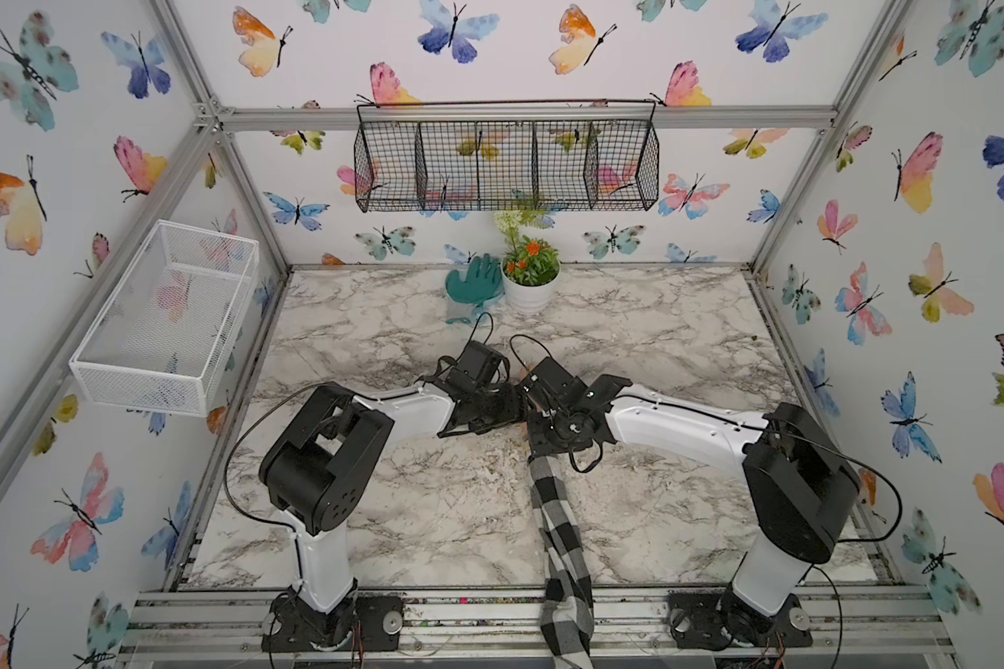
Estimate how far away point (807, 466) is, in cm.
50.9
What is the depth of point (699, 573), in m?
0.81
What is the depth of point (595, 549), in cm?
82.7
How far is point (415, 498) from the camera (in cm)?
88.1
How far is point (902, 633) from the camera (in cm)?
75.2
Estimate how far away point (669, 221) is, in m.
1.17
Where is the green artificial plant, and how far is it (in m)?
(529, 261), 1.001 m
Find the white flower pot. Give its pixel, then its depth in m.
(523, 298), 1.090 m
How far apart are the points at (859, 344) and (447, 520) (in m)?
0.82
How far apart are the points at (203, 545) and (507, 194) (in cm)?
87.7
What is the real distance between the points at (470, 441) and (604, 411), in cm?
39.4
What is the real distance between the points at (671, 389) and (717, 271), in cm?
38.5
